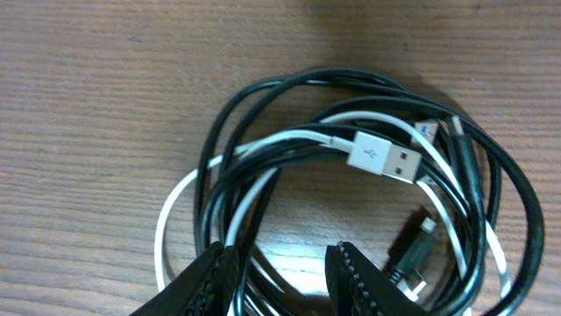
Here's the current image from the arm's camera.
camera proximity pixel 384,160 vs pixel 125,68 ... Pixel 384,160
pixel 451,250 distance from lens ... 134 mm
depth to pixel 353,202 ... 136 mm
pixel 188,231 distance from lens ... 140 mm
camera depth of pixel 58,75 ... 142 mm
